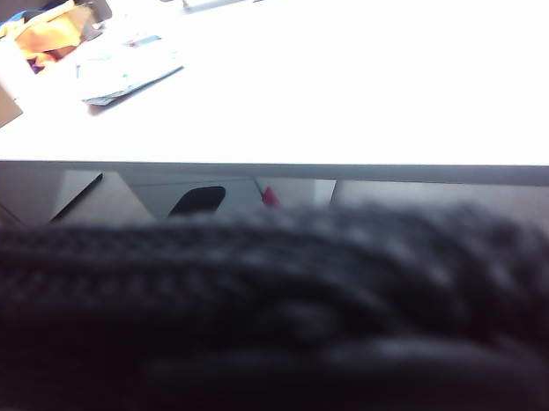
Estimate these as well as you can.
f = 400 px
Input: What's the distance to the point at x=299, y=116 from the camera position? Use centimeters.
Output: 51.7
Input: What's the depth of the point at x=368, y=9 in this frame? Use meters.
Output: 0.691
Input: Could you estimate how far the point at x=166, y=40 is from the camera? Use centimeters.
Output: 91.5
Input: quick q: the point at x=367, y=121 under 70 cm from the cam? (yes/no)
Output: yes
